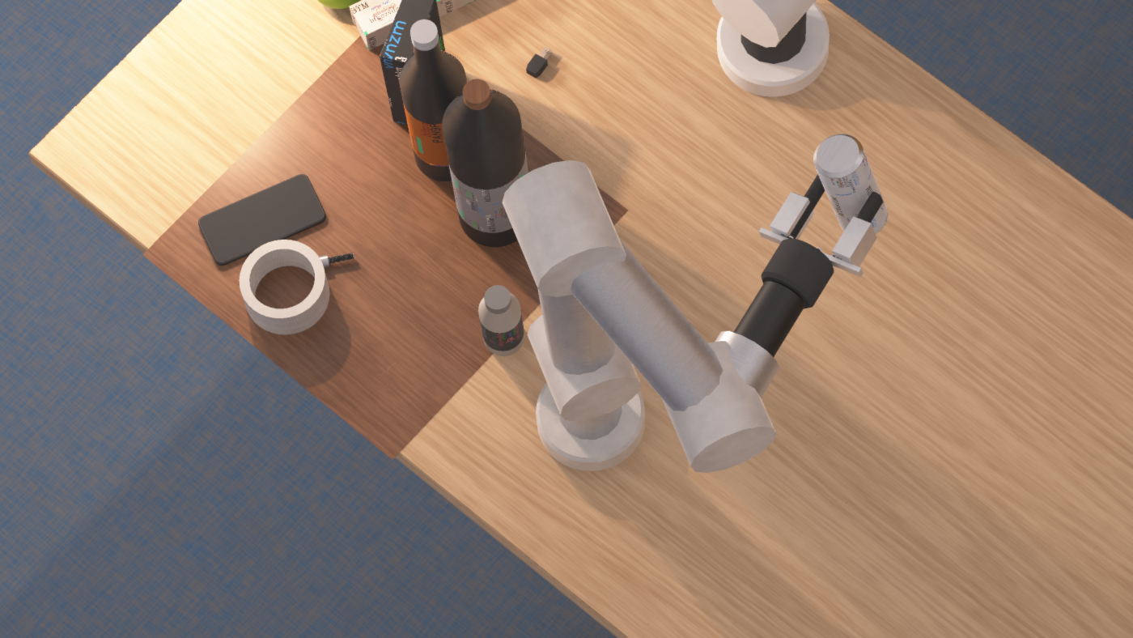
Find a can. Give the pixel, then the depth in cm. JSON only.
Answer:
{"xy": [847, 179], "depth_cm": 349.5}

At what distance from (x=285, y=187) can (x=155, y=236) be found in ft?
0.53

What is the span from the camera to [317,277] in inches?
153.71

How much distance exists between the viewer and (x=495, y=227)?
3912mm

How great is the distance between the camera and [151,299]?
15.716ft

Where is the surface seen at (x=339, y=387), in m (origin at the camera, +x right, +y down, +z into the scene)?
(-0.261, 0.079, 3.900)

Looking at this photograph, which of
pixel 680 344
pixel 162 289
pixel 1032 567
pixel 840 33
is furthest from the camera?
pixel 162 289

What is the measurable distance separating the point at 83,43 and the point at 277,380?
0.62 m

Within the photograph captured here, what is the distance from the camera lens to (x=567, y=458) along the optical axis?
382.0cm

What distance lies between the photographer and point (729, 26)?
4023 millimetres

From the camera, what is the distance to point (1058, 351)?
3.87 m

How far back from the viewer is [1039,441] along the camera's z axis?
150.83 inches

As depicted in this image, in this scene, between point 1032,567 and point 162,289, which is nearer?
point 1032,567

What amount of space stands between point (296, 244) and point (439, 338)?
0.20 m

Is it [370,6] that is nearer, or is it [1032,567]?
[1032,567]

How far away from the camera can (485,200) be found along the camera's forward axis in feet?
12.62

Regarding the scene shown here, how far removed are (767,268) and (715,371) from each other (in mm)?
140

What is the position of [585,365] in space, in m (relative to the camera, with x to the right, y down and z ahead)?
(0.020, 0.050, 3.624)
